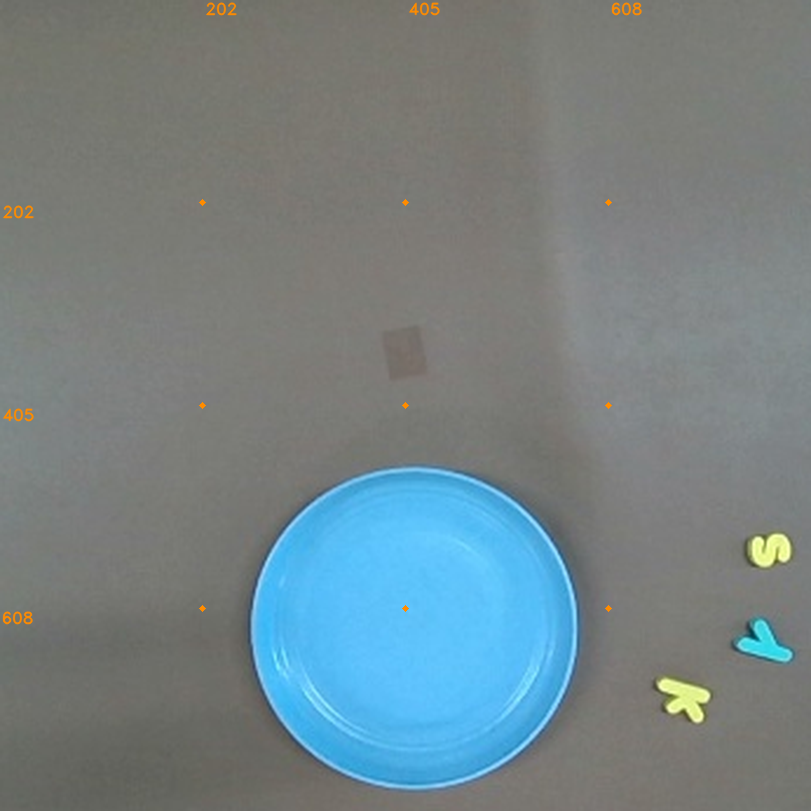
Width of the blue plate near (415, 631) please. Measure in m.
Approx. 0.197 meters

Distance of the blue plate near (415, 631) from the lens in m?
Approx. 0.567 meters

